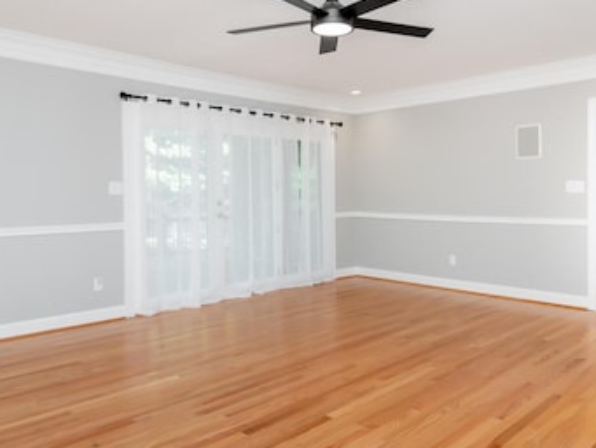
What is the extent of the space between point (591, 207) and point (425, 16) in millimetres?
2854

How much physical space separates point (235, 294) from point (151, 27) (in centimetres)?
314

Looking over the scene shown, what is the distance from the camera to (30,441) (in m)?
2.74

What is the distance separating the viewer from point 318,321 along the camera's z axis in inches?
200

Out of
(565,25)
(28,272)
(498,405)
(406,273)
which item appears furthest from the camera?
(406,273)

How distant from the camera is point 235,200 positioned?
20.2ft

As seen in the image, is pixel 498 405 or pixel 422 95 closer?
pixel 498 405

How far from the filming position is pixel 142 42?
4.77m

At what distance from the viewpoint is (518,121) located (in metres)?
5.78

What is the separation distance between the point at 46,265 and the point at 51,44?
2.02 m

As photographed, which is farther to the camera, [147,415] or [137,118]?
[137,118]

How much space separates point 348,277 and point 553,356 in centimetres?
398

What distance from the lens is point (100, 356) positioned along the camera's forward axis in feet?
13.6

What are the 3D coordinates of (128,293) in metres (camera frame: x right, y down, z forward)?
(-1.73, 0.70, 5.43)

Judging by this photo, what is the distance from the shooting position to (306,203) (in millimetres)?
6901

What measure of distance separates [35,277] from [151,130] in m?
1.80

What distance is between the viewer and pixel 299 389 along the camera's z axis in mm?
3314

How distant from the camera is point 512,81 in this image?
5.75 m

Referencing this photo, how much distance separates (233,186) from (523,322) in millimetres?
3474

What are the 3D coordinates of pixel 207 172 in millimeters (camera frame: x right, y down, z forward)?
(-1019, -590, 5885)

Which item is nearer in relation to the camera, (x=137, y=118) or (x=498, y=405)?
(x=498, y=405)

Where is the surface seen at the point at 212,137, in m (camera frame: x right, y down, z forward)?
(-0.97, -1.00, 5.93)

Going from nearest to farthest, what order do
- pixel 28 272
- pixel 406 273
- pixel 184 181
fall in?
pixel 28 272 < pixel 184 181 < pixel 406 273
